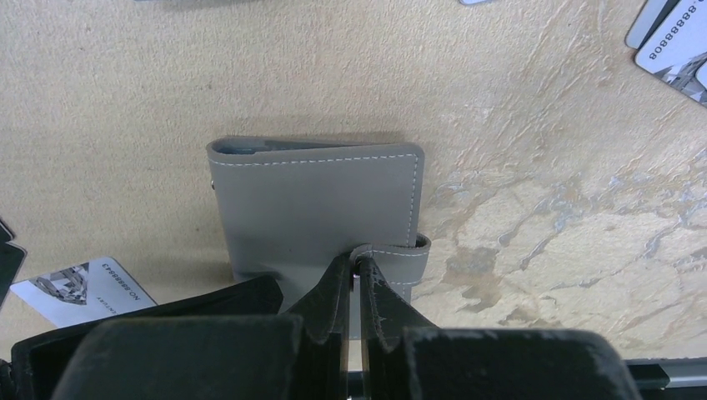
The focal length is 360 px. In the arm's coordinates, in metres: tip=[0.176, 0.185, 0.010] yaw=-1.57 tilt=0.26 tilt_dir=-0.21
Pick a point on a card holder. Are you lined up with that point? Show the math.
Card holder: at (318, 197)
Going straight down, the gripper lands at: (353, 241)
Error right in the picture ≈ -0.014 m
Error up in the picture ≈ 0.028 m
Picture right, in the arm's axes = (cos(yaw), sin(yaw)) = (cos(-1.57), sin(-1.57)) = (0.001, -1.000)
Picture up, in the arm's axes = (-sin(yaw), cos(yaw)) = (1.000, 0.001)
Move = error right * picture right + error up * picture up = -0.014 * (0.001, -1.000) + 0.028 * (1.000, 0.001) = (0.028, 0.014) m
New position = tip + move = (0.176, 0.185) + (0.028, 0.014) = (0.204, 0.199) m
Length of the move = sqrt(0.028^2 + 0.014^2) = 0.031 m
Lined up (within 0.02 m)? 0.031 >= 0.02, so no
